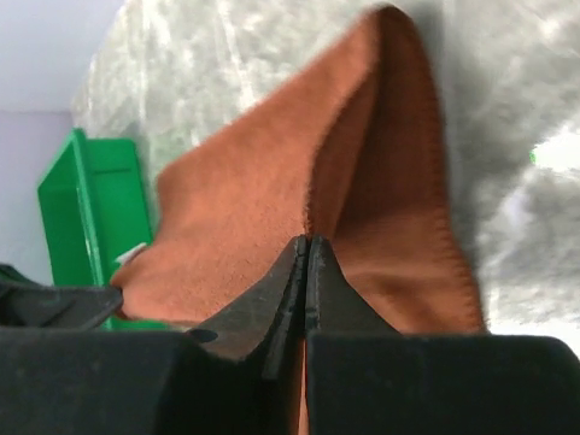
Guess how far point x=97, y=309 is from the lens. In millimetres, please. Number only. 386
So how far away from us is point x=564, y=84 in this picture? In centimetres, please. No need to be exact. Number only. 15
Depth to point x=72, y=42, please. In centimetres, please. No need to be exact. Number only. 57
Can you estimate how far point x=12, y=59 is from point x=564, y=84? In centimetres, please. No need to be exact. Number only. 64
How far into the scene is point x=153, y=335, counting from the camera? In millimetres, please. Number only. 36
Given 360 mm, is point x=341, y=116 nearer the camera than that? Yes.
